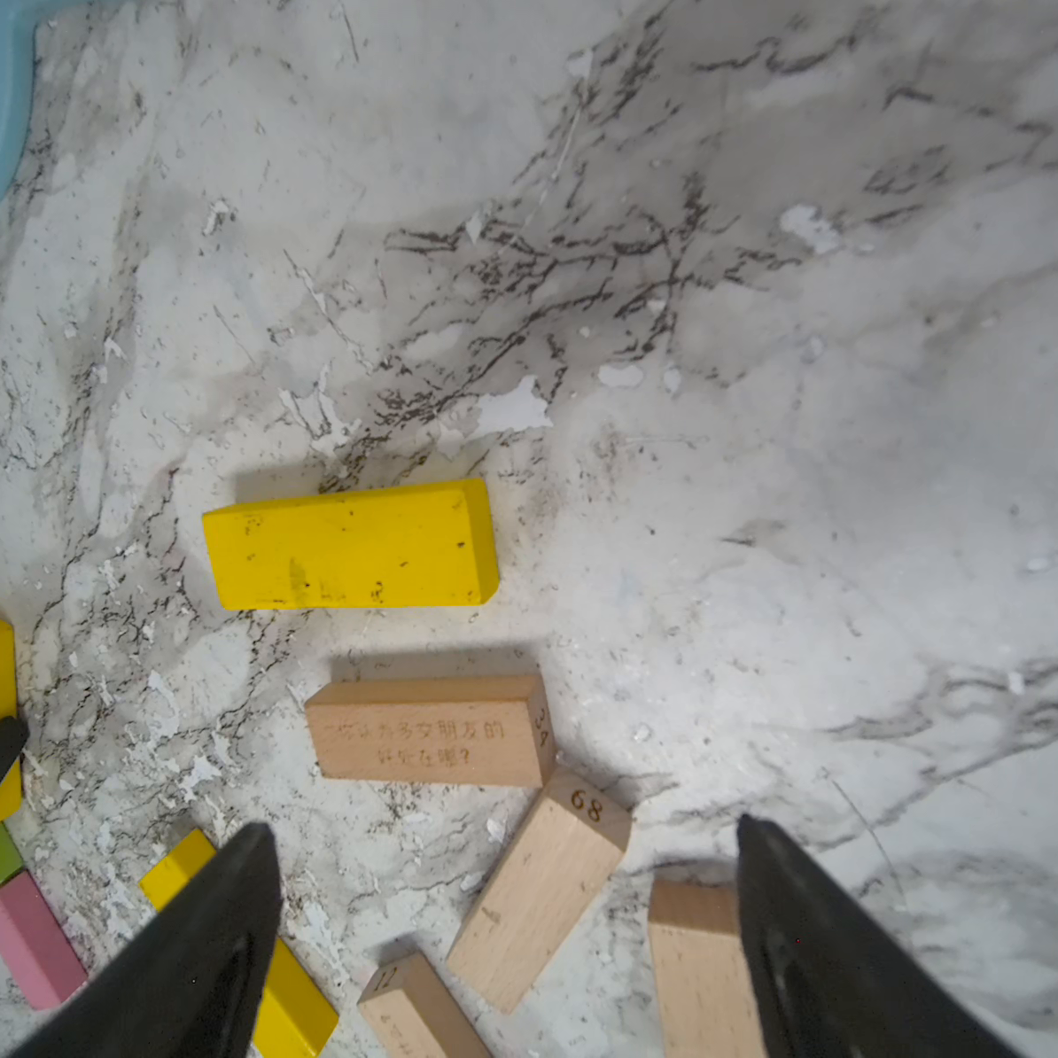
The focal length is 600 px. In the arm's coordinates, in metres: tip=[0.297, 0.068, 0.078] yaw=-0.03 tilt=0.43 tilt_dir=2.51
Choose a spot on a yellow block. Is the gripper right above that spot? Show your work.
Yellow block: pixel (395, 546)
Where the gripper would land: (593, 661)
Error right in the image ~ -0.051 m
Error up in the image ~ 0.028 m
Image right, in the arm's axes = (cos(yaw), sin(yaw)) = (cos(-0.03), sin(-0.03)) = (1.000, -0.030)
Image up, in the arm's axes = (-sin(yaw), cos(yaw)) = (0.030, 1.000)
Move = error right * image right + error up * image up = -0.051 * (1.000, -0.030) + 0.028 * (0.030, 1.000) = (-0.050, 0.030) m
Target = tip + move = (0.297, 0.068) + (-0.050, 0.030) = (0.247, 0.098) m
Distance to move = sqrt((-0.050)**2 + 0.030**2) = 0.058 m
Lined up (within 0.02 m)? 0.058 >= 0.02, so no
